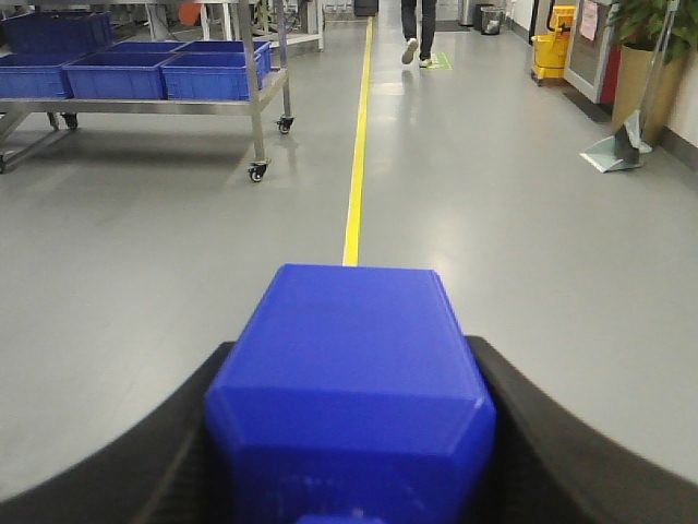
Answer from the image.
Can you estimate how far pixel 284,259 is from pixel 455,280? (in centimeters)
64.6 centimeters
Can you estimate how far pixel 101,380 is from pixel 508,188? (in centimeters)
191.6 centimeters
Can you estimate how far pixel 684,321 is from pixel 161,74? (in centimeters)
237.2 centimeters
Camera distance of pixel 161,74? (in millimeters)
2582 millimeters
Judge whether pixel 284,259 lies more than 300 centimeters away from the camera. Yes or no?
no
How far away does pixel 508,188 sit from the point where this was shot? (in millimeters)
2585 millimeters
